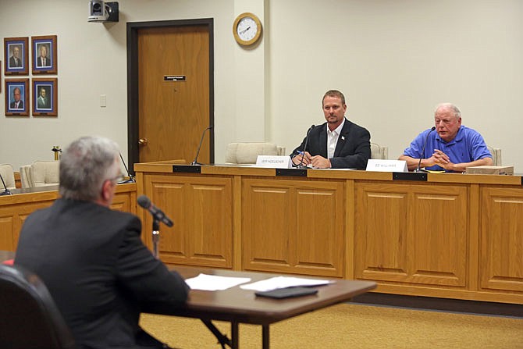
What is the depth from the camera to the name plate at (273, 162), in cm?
594.1
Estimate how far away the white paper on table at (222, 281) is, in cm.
291.4
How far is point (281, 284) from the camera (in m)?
2.830
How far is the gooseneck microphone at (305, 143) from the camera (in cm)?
601.6
